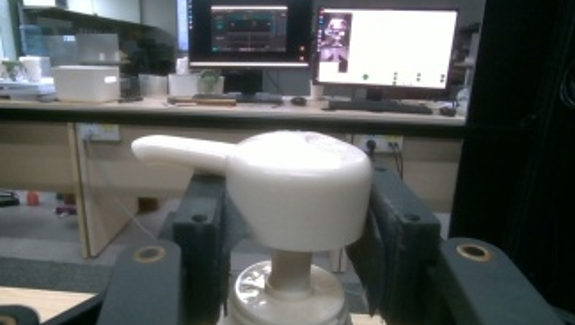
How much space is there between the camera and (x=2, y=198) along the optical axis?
2261 millimetres

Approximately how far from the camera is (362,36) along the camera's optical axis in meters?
1.75

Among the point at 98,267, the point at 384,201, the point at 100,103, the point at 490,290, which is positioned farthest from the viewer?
the point at 98,267

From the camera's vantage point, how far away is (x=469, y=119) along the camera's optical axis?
1.18 metres

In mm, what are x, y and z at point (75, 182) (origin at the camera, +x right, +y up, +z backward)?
(-948, -87, -1645)

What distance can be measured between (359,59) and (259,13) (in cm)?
51.1

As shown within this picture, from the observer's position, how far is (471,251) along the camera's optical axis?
7.4 centimetres

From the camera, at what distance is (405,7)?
171.3 centimetres

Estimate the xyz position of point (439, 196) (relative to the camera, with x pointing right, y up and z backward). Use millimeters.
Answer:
(636, -143, -1685)

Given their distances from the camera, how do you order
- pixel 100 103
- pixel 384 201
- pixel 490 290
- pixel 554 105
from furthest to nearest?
pixel 100 103, pixel 554 105, pixel 384 201, pixel 490 290

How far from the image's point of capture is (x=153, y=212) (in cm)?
219.8

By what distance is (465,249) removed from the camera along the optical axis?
0.243 feet

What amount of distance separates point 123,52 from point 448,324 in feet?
17.07

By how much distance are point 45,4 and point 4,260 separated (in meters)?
3.95

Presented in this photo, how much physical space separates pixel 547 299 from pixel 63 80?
1935 millimetres

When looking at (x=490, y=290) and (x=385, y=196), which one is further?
(x=385, y=196)

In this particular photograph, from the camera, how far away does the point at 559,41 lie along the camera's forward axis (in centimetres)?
106.0

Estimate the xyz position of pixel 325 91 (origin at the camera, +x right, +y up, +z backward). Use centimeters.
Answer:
(18.0, 34.4, -189.7)

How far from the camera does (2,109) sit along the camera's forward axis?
42.33 inches

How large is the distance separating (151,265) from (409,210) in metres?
0.05

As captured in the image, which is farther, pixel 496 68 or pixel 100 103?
pixel 100 103

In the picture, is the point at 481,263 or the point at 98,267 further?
the point at 98,267

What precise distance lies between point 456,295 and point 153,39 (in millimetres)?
5085
